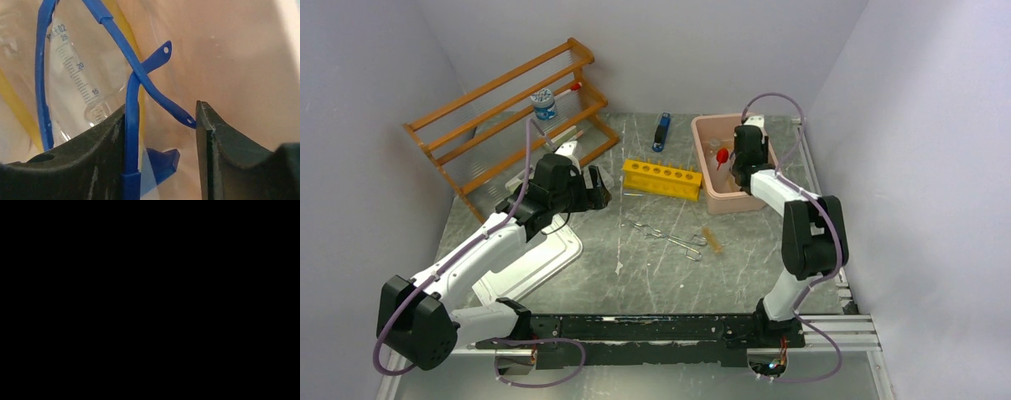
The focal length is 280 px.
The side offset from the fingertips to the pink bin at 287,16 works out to 1.8in to the right.
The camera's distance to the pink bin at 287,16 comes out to 4.0in.
